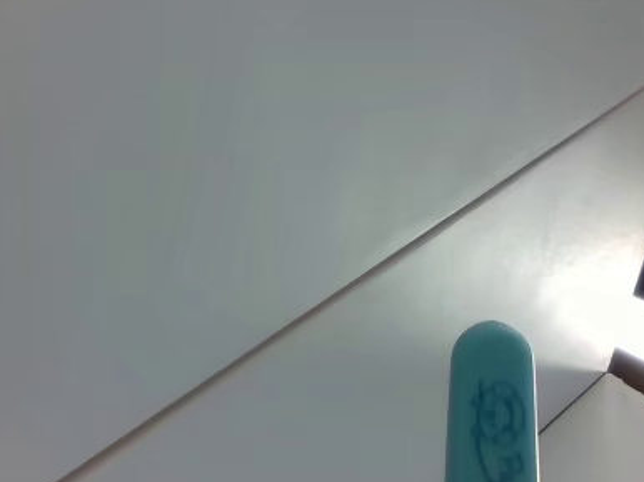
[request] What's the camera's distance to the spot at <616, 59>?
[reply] It's roughly 29.2 in from the lens.
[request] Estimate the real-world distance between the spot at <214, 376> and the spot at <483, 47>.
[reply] I get 9.5 in.
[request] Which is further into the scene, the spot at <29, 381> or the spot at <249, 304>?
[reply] The spot at <249, 304> is the more distant one.
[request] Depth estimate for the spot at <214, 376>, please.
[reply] 22.0 in.
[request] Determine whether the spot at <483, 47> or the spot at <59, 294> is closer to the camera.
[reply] Pretty sure it's the spot at <59, 294>.
